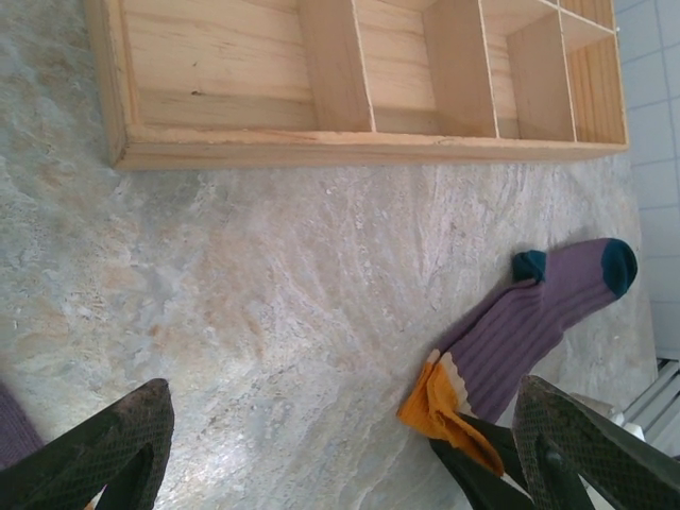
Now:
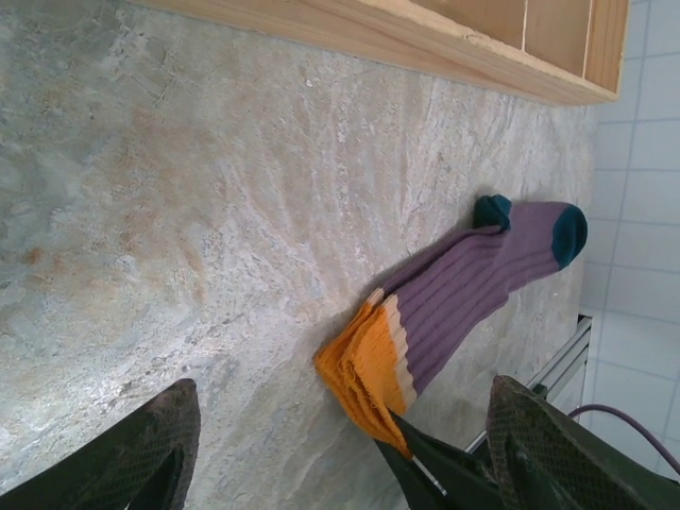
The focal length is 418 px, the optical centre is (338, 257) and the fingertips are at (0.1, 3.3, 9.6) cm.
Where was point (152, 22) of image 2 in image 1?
[218, 177]
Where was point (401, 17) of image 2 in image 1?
[376, 144]
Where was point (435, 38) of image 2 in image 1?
[412, 148]
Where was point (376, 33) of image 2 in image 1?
[367, 153]
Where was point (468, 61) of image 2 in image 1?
[452, 153]
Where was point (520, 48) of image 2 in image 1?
[494, 136]
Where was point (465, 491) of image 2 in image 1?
out of view
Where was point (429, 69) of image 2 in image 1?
[427, 161]
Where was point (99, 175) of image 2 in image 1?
[191, 276]
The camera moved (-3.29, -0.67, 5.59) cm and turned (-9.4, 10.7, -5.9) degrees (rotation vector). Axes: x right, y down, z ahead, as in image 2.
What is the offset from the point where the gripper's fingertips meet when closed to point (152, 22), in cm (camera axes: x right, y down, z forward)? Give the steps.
In image 1: (218, 177)
Lens distortion: small
Corrected for the turn = (218, 177) rotated by (9.4, -10.7, 5.9) degrees = (133, 75)
Parallax in y = 75 - 22 = 53 px
Pixels from centre = 75 - 257 = -182 px
Depth = (focal length · move down - pixels from centre · move ahead) / parallax = (418 · (-0.67) - (-182) · 5.59) / 53 = (-280.06 - (-1017.38)) / 53 = 737.32 / 53 = 13.9 cm
Right of the camera = (x - centre x) · depth / focal length = (152 - 338) · 13.9 / 418 = -6.2 cm
Down from the camera = (y - centre y) · depth / focal length = (22 - 257) · 13.9 / 418 = -7.8 cm
Offset = (right, down, depth) - fingertips = (-6.2, -7.8, 13.9) - (0.1, 3.3, 9.6) = (-6.3, -11.1, 4.3) cm
Is that point where the fingertips would close? no
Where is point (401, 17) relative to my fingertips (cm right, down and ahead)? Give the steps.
In image 1: (376, 144)
Lens distortion: small
Corrected for the turn = (376, 144) rotated by (9.4, -10.7, 5.9) degrees = (313, 67)
Parallax in x = 313 - 401 = -88 px
Pixels from centre = 313 - 338 = -25 px
Depth = (focal length · move right - pixels from centre · move ahead) / parallax = (418 · (-3.29) - (-25) · 5.59) / (-88) = (-1375.22 - (-139.75)) / (-88) = -1235.47 / (-88) = 14.0 cm
Right of the camera = (x - centre x) · depth / focal length = (401 - 338) · 14.0 / 418 = 2.1 cm
Down from the camera = (y - centre y) · depth / focal length = (17 - 257) · 14.0 / 418 = -8.0 cm
Offset = (right, down, depth) - fingertips = (2.1, -8.0, 14.0) - (0.1, 3.3, 9.6) = (2.0, -11.3, 4.4) cm
Is that point where the fingertips would close? no
